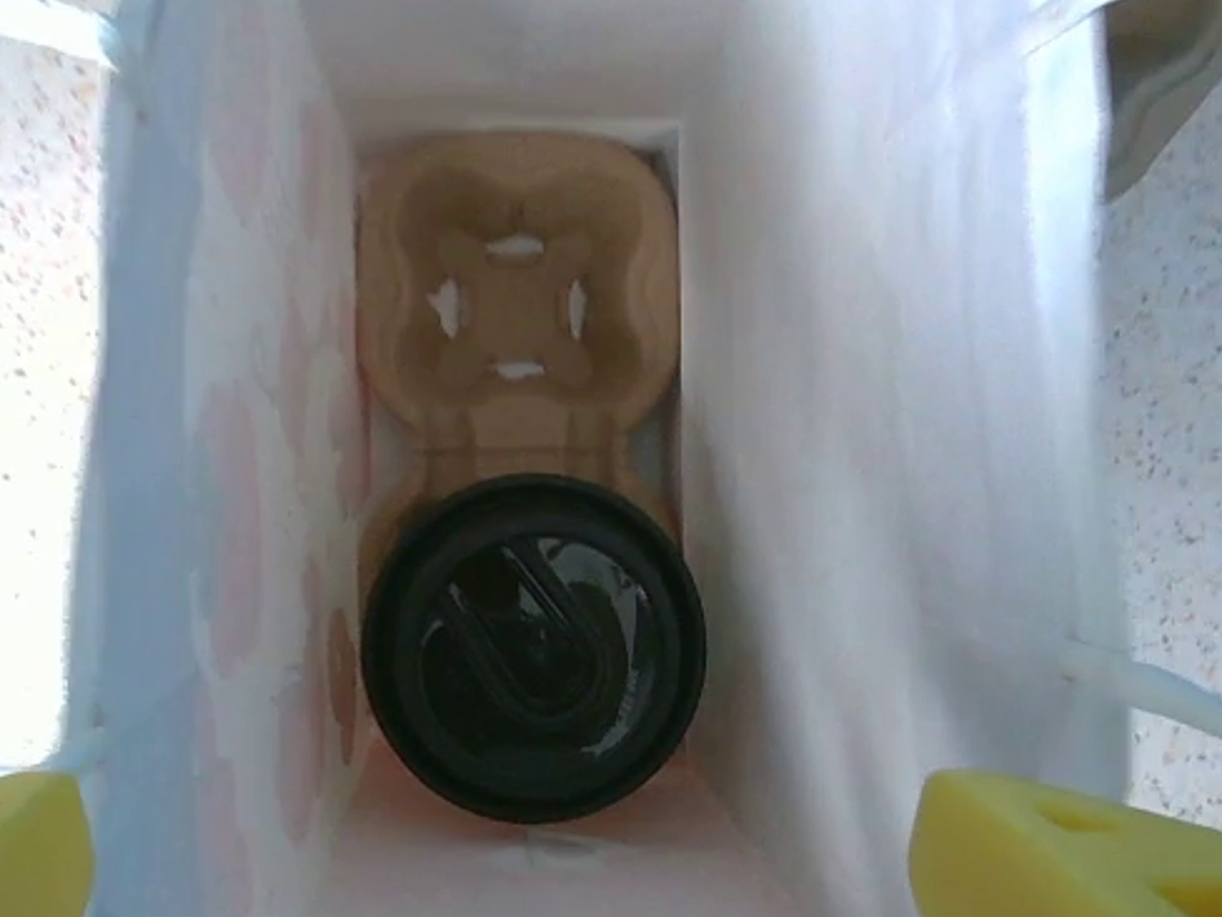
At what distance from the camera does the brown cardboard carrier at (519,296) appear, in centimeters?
36 cm
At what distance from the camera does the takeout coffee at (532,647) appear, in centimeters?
24 cm
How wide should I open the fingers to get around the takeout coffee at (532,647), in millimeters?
85 mm
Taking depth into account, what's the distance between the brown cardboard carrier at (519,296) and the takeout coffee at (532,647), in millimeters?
161 mm
